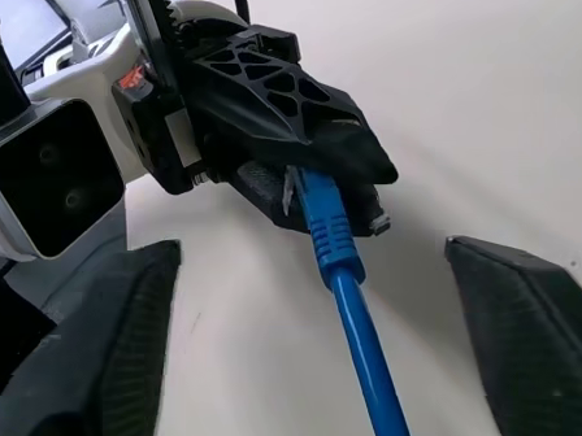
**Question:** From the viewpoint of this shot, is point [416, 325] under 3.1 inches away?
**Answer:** no

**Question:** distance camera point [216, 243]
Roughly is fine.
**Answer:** 12 inches

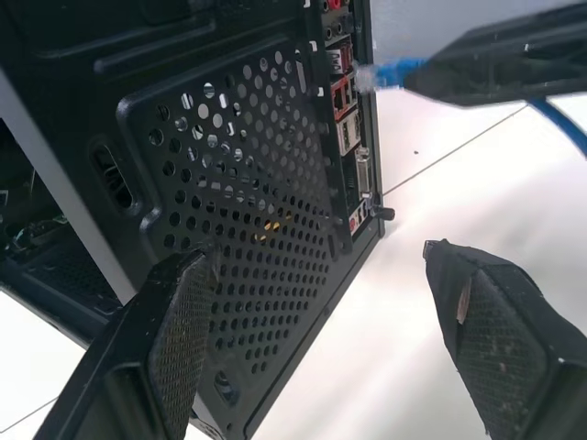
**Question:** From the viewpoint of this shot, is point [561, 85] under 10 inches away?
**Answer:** yes

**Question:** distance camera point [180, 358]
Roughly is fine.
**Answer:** 3 inches

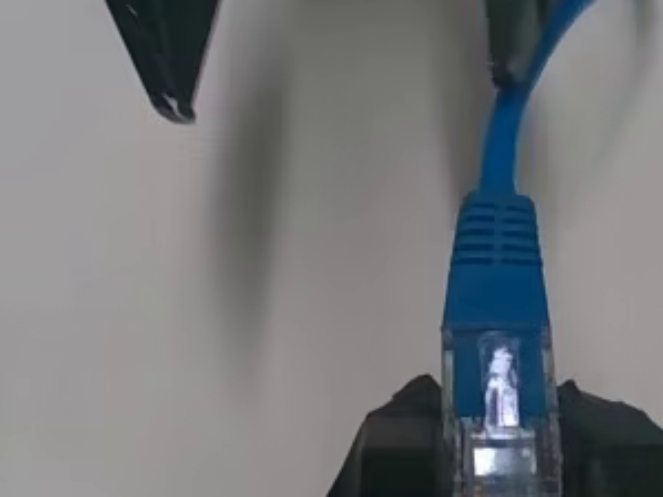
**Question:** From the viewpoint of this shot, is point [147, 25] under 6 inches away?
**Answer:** yes

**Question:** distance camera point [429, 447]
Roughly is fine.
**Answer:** 3 inches

